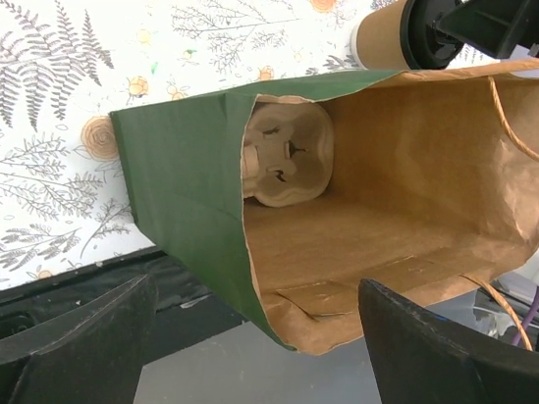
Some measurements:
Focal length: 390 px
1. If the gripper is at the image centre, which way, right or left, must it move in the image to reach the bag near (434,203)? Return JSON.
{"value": "right"}
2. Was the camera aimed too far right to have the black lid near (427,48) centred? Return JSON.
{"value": "no"}
